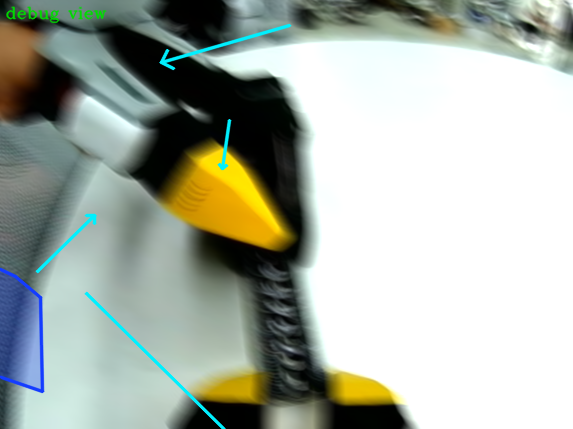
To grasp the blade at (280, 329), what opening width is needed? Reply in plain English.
That'd be about 2.4 centimetres.
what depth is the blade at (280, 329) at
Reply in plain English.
12.1 centimetres.
